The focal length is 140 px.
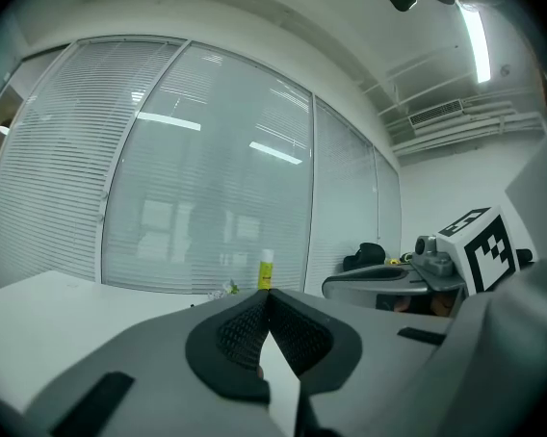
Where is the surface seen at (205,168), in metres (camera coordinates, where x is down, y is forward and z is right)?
(-0.234, 0.618, -0.314)

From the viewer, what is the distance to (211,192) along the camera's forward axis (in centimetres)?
63.0

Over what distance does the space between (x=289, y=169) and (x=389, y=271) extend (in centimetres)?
80.5

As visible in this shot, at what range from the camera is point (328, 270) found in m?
1.013

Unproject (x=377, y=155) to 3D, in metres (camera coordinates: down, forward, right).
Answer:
(-0.835, 1.639, 1.378)

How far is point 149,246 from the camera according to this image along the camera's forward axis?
0.483m

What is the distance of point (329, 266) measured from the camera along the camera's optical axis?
3.340 ft

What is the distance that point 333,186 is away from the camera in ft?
3.522

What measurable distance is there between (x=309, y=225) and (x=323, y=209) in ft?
0.571

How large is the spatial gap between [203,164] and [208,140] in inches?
5.22

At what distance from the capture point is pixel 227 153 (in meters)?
0.673

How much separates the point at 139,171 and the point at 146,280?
1.552 ft

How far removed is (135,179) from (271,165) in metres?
0.677

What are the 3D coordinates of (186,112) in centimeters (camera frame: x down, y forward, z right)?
(-54.2, 56.4, -42.9)

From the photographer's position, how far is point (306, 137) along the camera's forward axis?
95.9 centimetres

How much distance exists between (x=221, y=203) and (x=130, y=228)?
0.416 meters

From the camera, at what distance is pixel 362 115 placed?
156.6cm

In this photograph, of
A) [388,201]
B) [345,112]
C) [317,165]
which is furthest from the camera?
[388,201]

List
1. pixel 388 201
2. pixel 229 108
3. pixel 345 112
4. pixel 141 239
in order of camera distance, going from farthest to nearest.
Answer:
1. pixel 388 201
2. pixel 345 112
3. pixel 229 108
4. pixel 141 239

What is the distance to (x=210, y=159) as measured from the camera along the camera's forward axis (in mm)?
629

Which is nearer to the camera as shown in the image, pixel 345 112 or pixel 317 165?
pixel 317 165

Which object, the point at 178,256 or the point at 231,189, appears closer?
the point at 178,256

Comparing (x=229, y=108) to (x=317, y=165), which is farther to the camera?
(x=317, y=165)
